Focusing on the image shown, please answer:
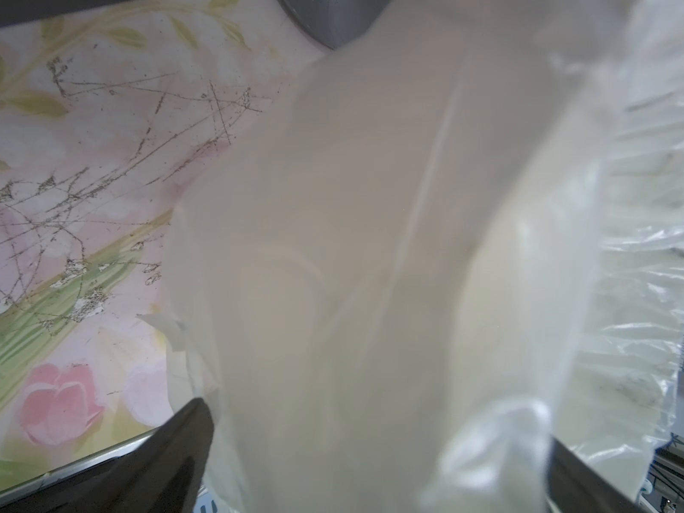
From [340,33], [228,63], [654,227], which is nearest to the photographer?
[654,227]

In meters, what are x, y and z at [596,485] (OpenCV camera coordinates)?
(0.057, 0.048, 0.063)

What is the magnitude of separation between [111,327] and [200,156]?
0.526ft

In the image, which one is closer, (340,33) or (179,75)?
(179,75)

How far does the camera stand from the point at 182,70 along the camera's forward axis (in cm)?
25.6

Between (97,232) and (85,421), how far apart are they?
0.153 metres

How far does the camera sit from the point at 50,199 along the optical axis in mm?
225

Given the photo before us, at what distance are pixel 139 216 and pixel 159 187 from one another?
0.095ft

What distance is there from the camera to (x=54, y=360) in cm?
24.0

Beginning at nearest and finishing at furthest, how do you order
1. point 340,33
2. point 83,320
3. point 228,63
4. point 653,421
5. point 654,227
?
point 654,227
point 653,421
point 83,320
point 228,63
point 340,33

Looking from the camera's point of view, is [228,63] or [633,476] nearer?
[633,476]

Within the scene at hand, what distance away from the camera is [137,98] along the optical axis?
9.55 inches

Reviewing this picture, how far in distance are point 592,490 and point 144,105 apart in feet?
1.091

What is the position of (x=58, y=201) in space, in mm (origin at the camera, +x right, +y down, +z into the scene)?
(-218, -40, 227)

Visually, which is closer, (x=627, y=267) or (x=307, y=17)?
(x=627, y=267)

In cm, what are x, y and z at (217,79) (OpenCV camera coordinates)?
(-11.7, -15.6, 27.1)

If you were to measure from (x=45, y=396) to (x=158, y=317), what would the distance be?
94 millimetres

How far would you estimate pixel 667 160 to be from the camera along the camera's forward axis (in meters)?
0.105

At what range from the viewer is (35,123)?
0.705ft

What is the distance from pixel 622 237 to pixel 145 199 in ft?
1.081

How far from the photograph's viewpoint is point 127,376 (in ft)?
0.874

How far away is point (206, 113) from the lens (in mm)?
270

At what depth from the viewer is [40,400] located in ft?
0.784
